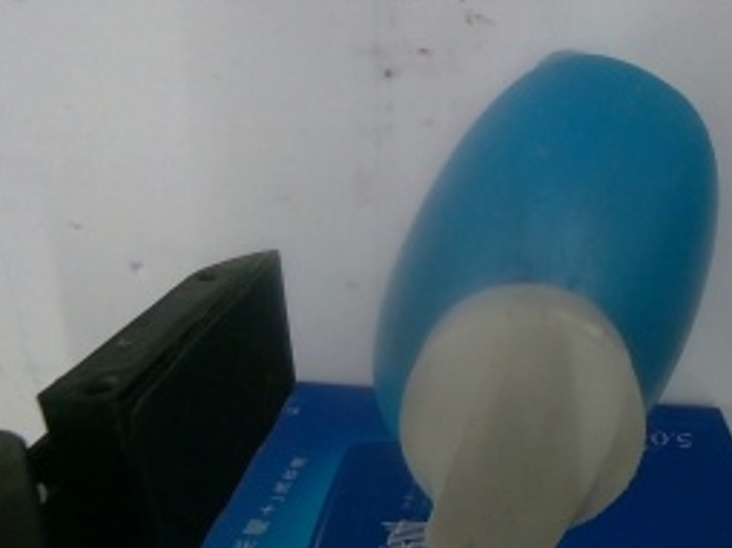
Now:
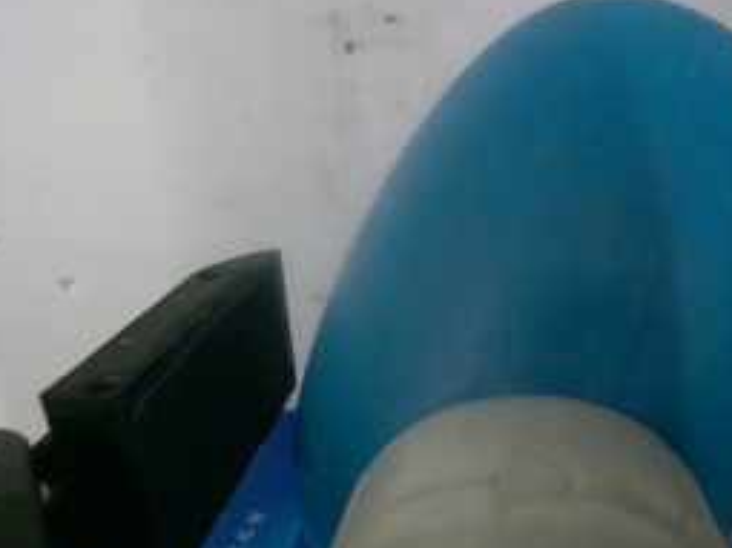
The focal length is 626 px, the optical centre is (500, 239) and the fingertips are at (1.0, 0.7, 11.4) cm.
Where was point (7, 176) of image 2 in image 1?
[94, 173]
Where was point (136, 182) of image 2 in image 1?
[202, 181]
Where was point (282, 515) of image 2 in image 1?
[322, 460]
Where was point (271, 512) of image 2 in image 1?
[312, 459]
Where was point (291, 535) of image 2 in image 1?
[325, 482]
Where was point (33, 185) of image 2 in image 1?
[115, 181]
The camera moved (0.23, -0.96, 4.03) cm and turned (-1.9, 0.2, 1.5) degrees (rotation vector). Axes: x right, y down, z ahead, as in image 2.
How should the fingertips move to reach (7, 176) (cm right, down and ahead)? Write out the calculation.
In image 1: (94, 173)
Lens distortion: small
Corrected for the turn = (94, 173) rotated by (1.9, -0.2, -1.5) degrees = (87, 163)
Parallax in x = 87 - 7 = 80 px
Pixels from centre = 87 - 500 = -413 px
Depth = (focal length × move right - pixels from centre × move ahead) / parallax = (626 × 0.23 - (-413) × 4.03) / 80 = (143.98 - (-1664.39)) / 80 = 1808.37 / 80 = 22.6 cm
Right of the camera ≈ -18.1 cm
Down from the camera ≈ -2.3 cm
From the fingertips = (right, down, depth) - fingertips = (-18.1, -2.3, 22.6) - (1.0, 0.7, 11.4) = (-19.1, -3.0, 11.2) cm
Between the fingers? no
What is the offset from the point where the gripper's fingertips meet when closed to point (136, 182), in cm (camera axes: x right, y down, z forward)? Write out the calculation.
In image 1: (202, 181)
Lens distortion: small
Corrected for the turn = (202, 181) rotated by (1.9, -0.2, -1.5) degrees = (197, 168)
Parallax in x = 197 - 136 = 61 px
Pixels from centre = 197 - 500 = -303 px
Depth = (focal length × move right - pixels from centre × move ahead) / parallax = (626 × 0.23 - (-303) × 4.03) / 61 = (143.98 - (-1221.09)) / 61 = 1365.07 / 61 = 22.4 cm
Right of the camera ≈ -13.2 cm
Down from the camera ≈ -2.1 cm
From the fingertips = (right, down, depth) - fingertips = (-13.2, -2.1, 22.4) - (1.0, 0.7, 11.4) = (-14.2, -2.8, 11.0) cm
Between the fingers? no
